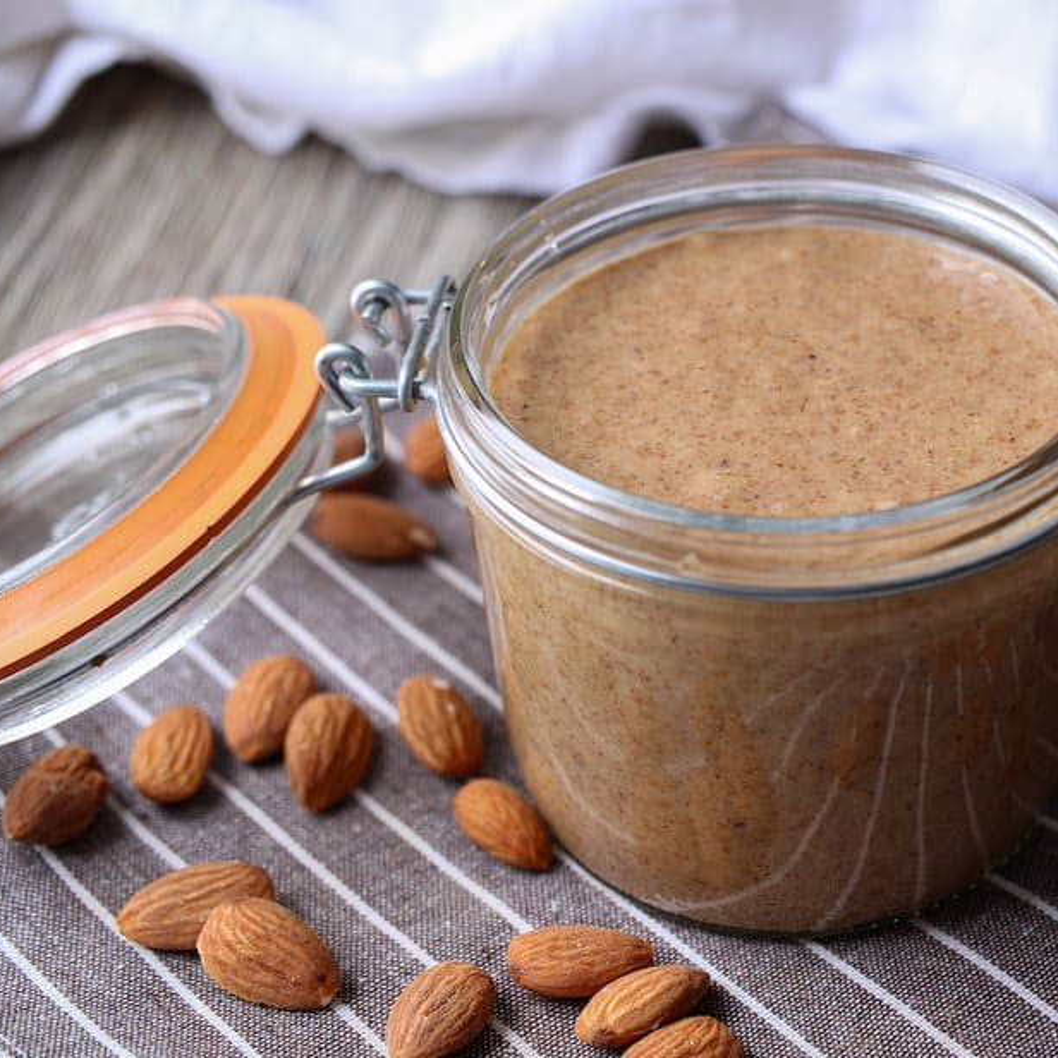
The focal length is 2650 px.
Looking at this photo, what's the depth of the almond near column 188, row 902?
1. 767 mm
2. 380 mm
2
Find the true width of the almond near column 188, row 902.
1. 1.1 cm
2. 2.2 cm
1
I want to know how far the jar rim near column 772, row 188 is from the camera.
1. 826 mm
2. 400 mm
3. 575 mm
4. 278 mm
2
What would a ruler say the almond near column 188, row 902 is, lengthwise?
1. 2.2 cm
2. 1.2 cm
1
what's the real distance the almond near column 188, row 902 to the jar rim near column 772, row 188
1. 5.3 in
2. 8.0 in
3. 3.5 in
1
